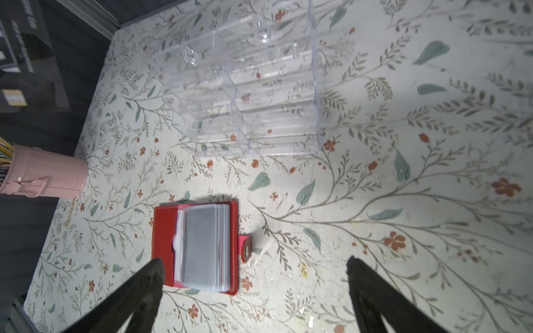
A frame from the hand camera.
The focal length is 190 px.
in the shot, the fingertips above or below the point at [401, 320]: Above
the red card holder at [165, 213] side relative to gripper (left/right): Left
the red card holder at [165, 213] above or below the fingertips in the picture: Above
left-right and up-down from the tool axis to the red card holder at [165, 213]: Left: 14.9 cm and down: 10.9 cm
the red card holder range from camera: 29.5 cm
